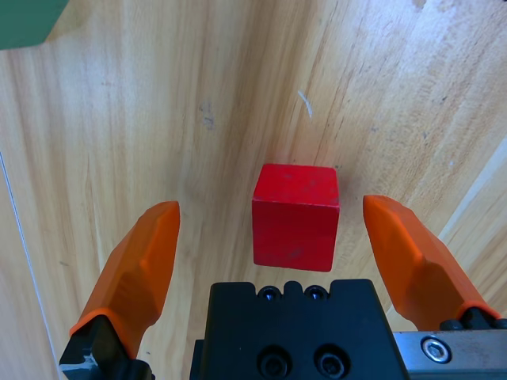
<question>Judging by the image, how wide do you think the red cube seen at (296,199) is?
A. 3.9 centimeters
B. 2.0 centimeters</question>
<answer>A. 3.9 centimeters</answer>
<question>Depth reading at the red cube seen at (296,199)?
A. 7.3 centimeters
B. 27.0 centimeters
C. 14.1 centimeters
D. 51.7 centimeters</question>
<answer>C. 14.1 centimeters</answer>
